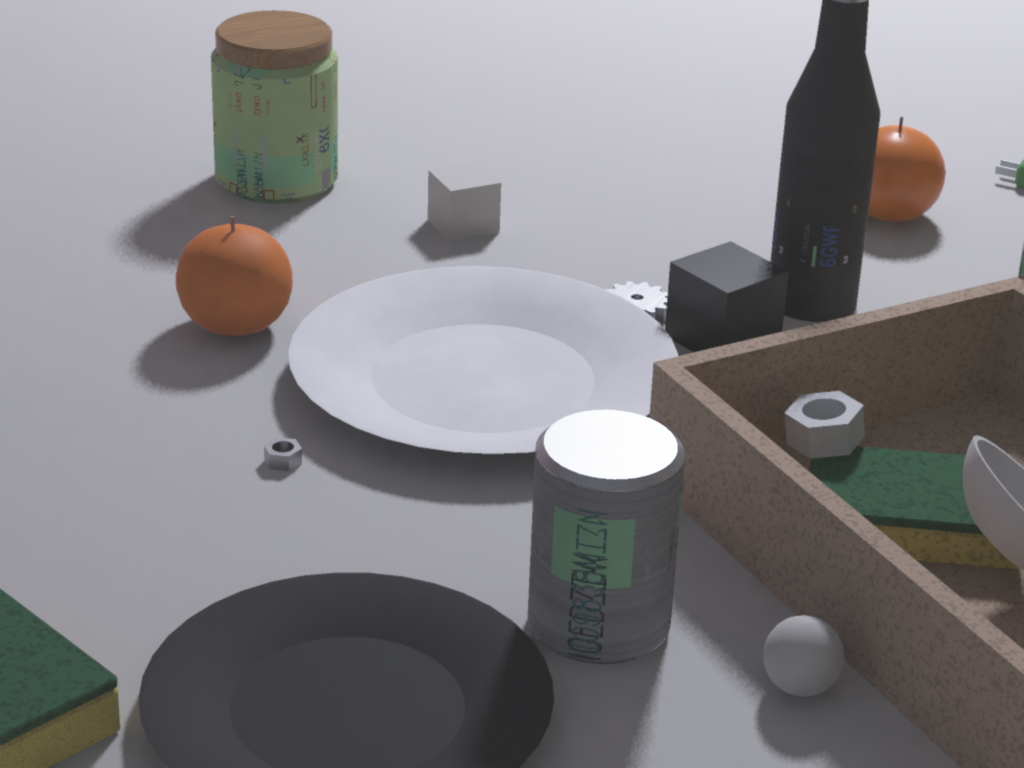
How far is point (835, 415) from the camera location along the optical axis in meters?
1.262

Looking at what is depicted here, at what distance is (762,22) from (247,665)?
1028mm

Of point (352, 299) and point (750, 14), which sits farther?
point (750, 14)

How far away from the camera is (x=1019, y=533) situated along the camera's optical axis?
1.112 m

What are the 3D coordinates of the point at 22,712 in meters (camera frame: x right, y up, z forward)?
(-0.225, -0.151, 1.016)

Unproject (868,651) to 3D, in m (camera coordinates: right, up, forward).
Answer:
(0.178, -0.134, 1.107)

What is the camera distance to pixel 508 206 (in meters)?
1.595

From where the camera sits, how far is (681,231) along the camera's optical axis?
1.568m

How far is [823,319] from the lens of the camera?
4.767ft

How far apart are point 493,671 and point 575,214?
1.845 feet

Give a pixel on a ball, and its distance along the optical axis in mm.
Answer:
[803,656], 1077 mm

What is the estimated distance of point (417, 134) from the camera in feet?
5.590

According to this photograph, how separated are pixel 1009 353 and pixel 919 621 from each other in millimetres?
339

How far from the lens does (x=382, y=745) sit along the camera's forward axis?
105.0 centimetres

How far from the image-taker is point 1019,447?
131.5cm

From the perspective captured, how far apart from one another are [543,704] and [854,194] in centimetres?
48.8

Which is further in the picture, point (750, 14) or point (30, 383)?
point (750, 14)
